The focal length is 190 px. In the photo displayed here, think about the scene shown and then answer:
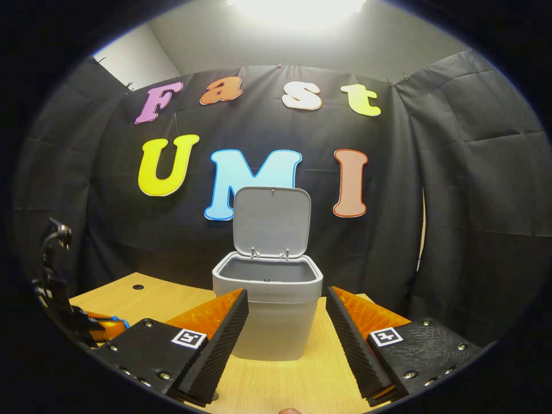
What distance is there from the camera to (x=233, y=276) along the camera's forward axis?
42.5cm

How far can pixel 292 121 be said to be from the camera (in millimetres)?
681

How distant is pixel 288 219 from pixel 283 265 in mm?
140

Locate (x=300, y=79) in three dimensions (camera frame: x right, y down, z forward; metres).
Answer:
(0.109, -0.731, 0.704)

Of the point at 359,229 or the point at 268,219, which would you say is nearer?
the point at 268,219

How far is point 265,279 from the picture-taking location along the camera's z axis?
1.507 ft

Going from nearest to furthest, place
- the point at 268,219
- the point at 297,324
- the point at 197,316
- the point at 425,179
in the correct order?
the point at 197,316, the point at 297,324, the point at 268,219, the point at 425,179

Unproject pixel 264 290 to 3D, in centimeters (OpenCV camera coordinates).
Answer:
(-2.1, 15.7, 27.4)

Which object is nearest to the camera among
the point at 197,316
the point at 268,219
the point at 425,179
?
the point at 197,316

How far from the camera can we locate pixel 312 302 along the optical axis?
279 mm

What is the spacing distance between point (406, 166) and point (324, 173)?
0.407m

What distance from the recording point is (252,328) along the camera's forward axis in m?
0.275

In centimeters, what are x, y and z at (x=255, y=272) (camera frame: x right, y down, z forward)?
(-5.6, 19.8, 45.6)

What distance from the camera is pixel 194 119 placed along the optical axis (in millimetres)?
694

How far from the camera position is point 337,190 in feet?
2.165

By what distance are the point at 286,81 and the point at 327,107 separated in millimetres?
267

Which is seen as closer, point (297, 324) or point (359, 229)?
point (297, 324)

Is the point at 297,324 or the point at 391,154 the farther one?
the point at 391,154

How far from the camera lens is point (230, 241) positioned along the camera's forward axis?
66.0 cm

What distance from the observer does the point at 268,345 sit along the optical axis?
0.276 m

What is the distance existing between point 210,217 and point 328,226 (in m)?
0.442

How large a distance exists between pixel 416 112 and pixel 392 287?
3.256ft

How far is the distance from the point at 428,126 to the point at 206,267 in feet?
4.076
